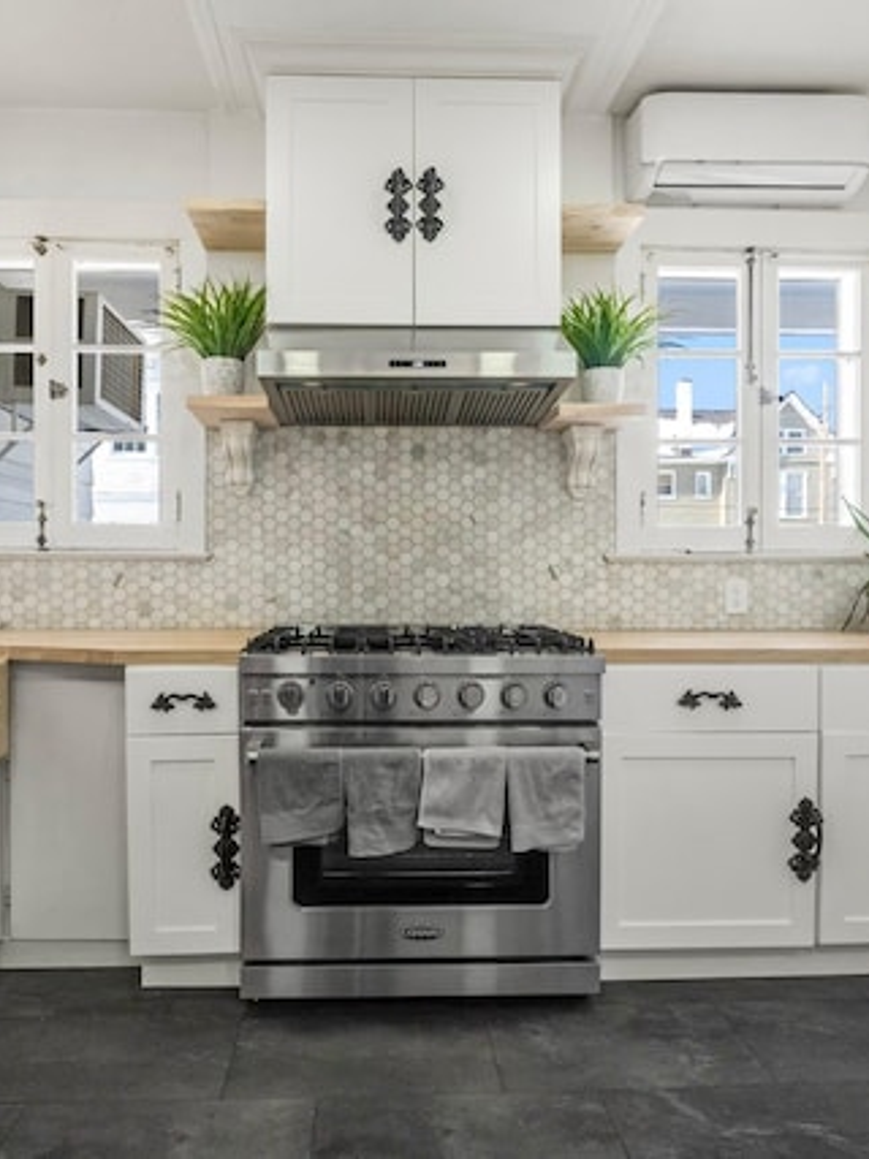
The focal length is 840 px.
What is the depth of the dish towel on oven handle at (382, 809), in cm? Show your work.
Endpoints: (381, 748), (381, 857)
Real span ≈ 26.9 cm
Apparent span = 857 - 748 = 109 px
Distance = focal length * real span / apparent span = 840 * 26.9 / 109 = 207.3 cm
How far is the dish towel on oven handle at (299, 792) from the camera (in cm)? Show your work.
Endpoints: (299, 750), (299, 845)
Real span ≈ 23.5 cm
Apparent span = 845 - 750 = 95 px
Distance = focal length * real span / apparent span = 840 * 23.5 / 95 = 207.8 cm
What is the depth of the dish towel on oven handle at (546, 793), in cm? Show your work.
Endpoints: (547, 747), (547, 853)
Real span ≈ 26.4 cm
Apparent span = 853 - 747 = 106 px
Distance = focal length * real span / apparent span = 840 * 26.4 / 106 = 209.2 cm
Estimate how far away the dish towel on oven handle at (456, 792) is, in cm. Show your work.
Endpoints: (461, 748), (461, 848)
Real span ≈ 24.6 cm
Apparent span = 848 - 748 = 100 px
Distance = focal length * real span / apparent span = 840 * 24.6 / 100 = 206.6 cm
